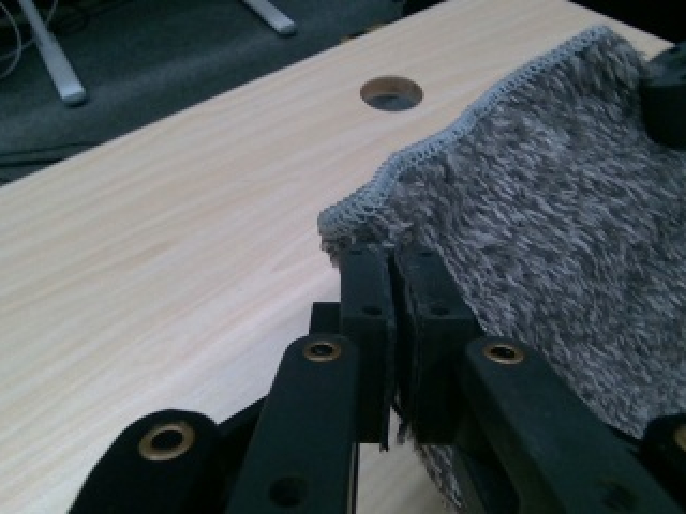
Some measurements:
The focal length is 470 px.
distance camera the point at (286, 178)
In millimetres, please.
309 mm
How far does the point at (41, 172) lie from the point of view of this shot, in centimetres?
31.5 cm
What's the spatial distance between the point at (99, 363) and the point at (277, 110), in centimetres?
21.9 cm
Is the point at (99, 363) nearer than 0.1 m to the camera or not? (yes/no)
no
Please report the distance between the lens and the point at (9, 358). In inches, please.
9.1 in
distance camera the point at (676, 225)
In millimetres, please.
148 mm
